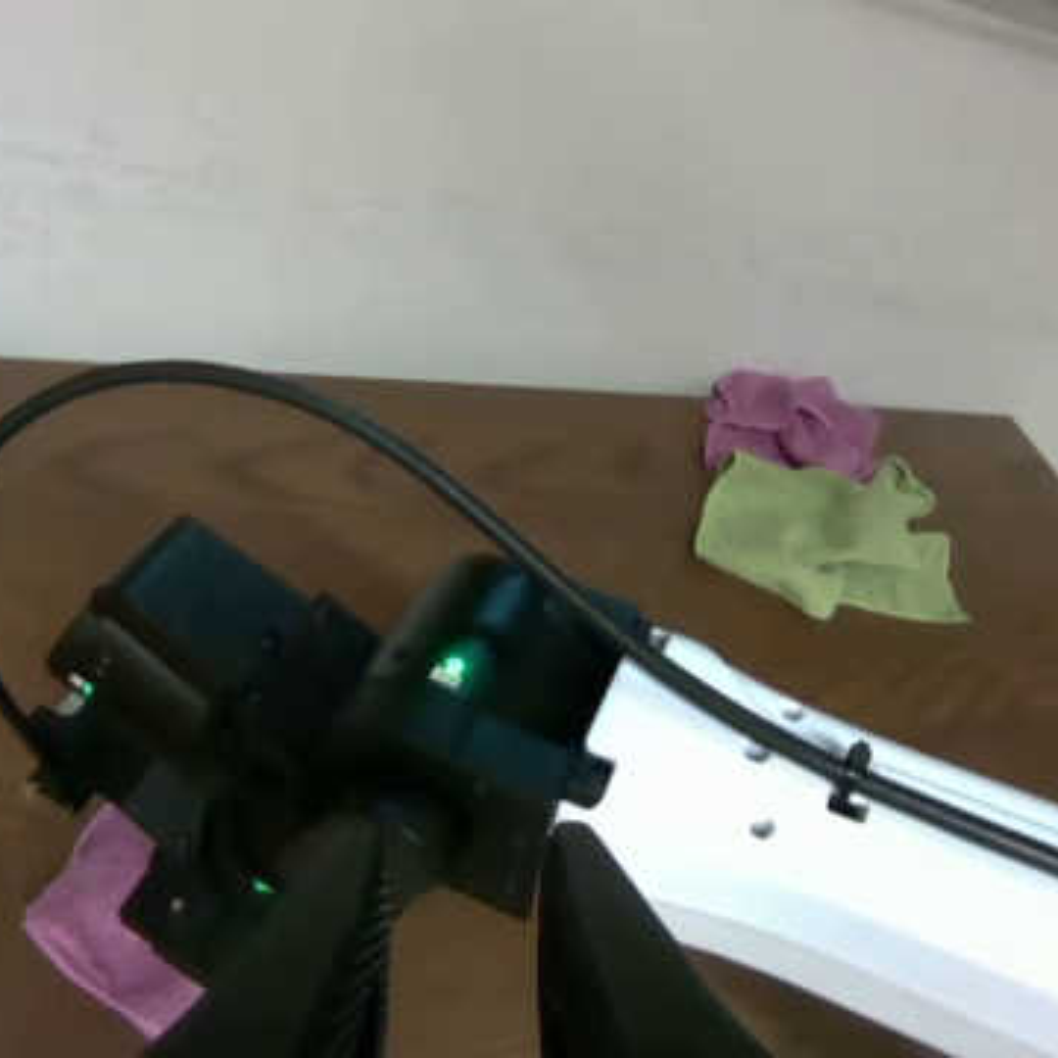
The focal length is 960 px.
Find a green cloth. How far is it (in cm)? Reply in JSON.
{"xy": [797, 527], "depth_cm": 77.8}
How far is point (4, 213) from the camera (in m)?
0.620
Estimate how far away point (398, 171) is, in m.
0.665
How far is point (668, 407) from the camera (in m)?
0.885
